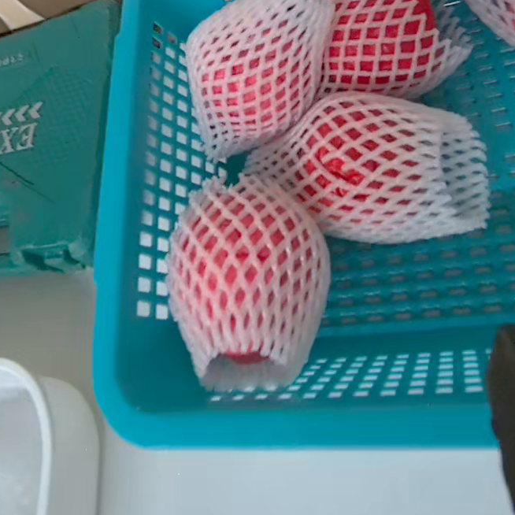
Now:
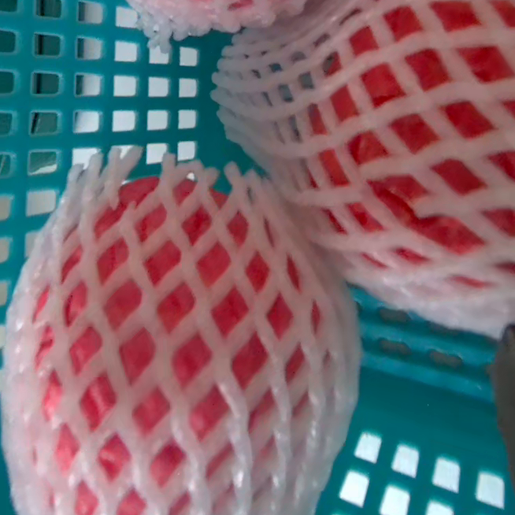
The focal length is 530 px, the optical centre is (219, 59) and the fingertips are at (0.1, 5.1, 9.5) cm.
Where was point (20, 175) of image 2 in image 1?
[152, 214]
